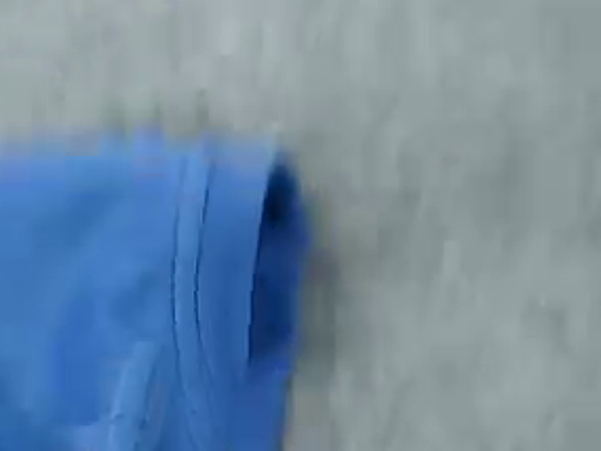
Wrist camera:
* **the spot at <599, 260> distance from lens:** 28.8 centimeters
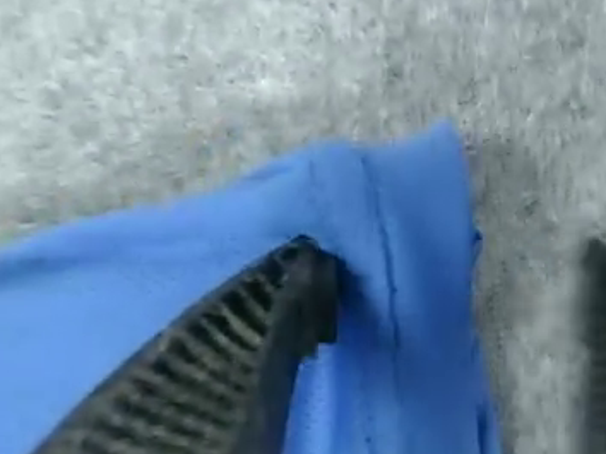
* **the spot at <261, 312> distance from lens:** 11.5 centimeters
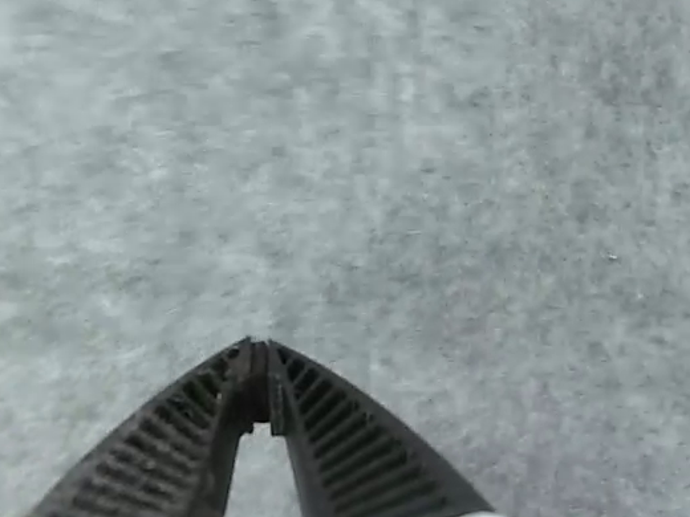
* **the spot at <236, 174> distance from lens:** 17.3 centimeters
